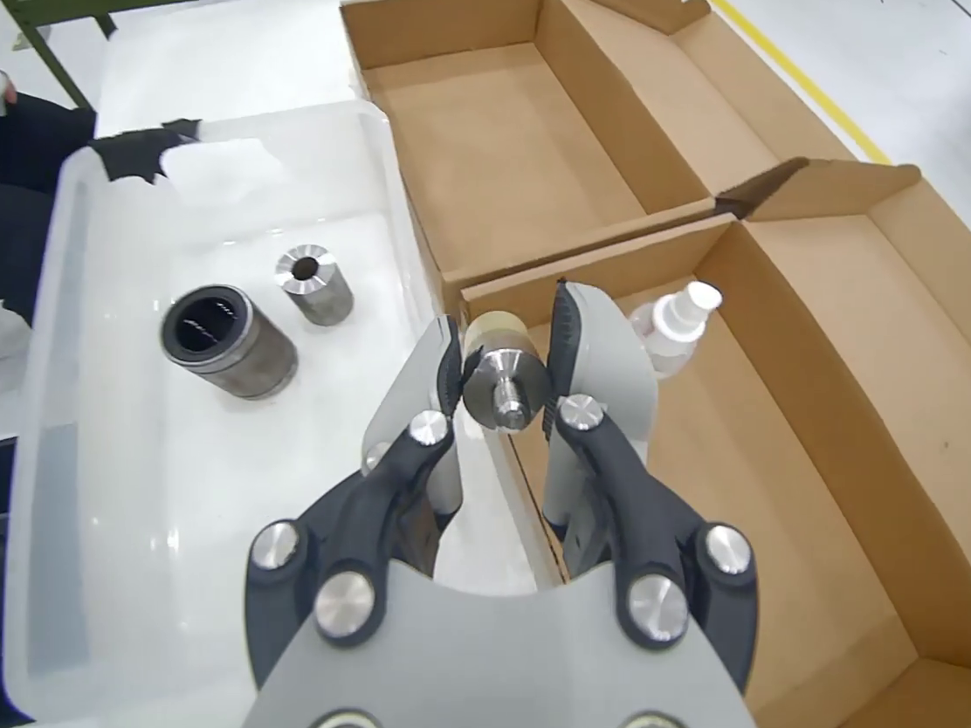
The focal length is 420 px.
> After rotating the photo 90 degrees counterclockwise, is the small white bottle at <668, 326> lower or higher than the short silver metal cylinder at <244, 336>?
Higher
> If the frame were rotated by two half-turns, where would the short silver metal cylinder at <244, 336> sit relative to the small white bottle at <668, 326>, left or right?
Left
